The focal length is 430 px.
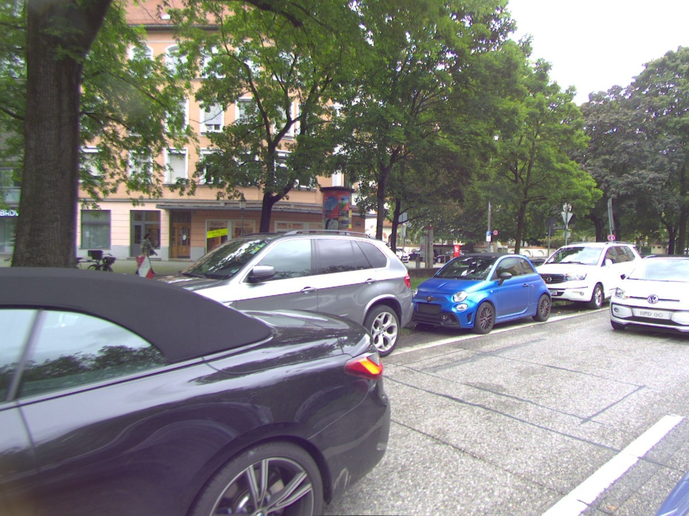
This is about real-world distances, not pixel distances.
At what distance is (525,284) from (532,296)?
39 cm

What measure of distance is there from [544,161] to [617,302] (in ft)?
43.5

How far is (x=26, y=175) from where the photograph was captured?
8.54 m

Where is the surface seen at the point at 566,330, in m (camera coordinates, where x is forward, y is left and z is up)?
(7.97, -4.24, -1.33)

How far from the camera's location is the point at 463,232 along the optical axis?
1868 inches

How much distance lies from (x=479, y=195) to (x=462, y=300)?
39.3ft

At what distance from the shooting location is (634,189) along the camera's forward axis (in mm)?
27814

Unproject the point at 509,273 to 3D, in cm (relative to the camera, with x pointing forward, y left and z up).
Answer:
(805, -316, -28)

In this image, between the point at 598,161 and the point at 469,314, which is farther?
the point at 598,161

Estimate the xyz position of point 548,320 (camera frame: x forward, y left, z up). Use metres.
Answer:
(9.09, -4.44, -1.31)

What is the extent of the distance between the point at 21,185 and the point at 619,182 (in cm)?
3243

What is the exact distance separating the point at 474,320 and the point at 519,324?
1621 mm

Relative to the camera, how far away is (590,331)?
7.88 metres

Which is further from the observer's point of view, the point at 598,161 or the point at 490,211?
the point at 490,211

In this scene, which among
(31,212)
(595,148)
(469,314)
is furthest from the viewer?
(595,148)

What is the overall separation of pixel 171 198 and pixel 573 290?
87.1 feet

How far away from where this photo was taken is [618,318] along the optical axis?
802 cm

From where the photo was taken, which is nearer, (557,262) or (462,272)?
(462,272)

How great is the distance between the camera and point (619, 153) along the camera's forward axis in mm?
29095

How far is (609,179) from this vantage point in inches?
1134

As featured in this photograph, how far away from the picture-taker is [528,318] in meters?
9.44

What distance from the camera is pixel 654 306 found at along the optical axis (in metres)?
7.41

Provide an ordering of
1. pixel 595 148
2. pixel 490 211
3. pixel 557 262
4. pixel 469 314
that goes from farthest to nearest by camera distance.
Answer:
pixel 490 211
pixel 595 148
pixel 557 262
pixel 469 314
